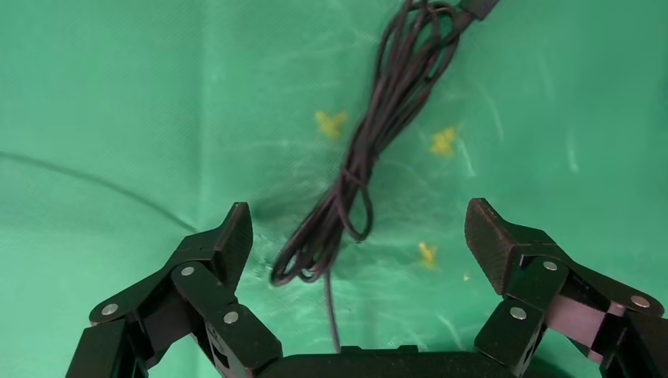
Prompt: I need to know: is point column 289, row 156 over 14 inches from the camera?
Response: no

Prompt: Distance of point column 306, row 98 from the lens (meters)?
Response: roughly 0.158 meters

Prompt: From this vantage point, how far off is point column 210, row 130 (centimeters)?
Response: roughly 15.5 centimeters

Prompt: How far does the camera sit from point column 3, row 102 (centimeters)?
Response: roughly 14.2 centimeters

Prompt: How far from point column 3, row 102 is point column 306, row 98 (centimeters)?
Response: roughly 12.6 centimeters

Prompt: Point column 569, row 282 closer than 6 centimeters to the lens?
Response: no

